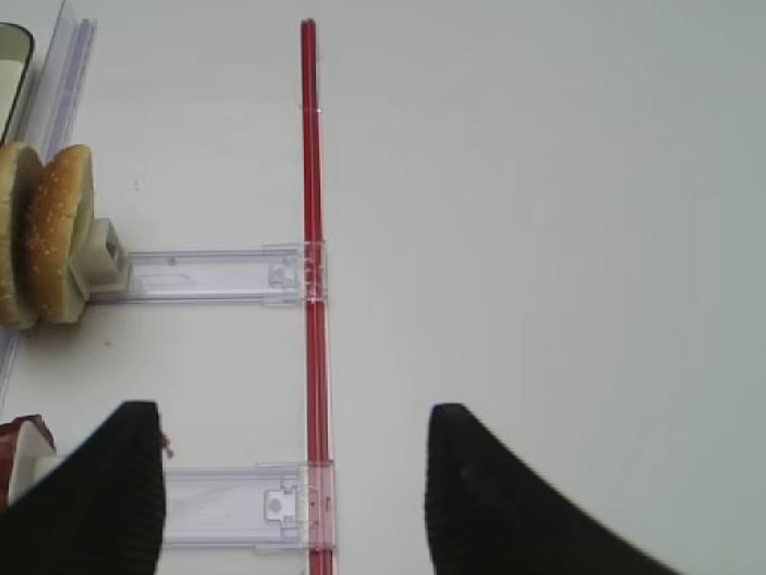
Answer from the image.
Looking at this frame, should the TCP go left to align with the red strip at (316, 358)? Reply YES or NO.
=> NO
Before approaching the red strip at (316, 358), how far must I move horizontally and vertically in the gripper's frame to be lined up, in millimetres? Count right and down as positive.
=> 12, 113
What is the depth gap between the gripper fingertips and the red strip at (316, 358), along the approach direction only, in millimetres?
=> 232
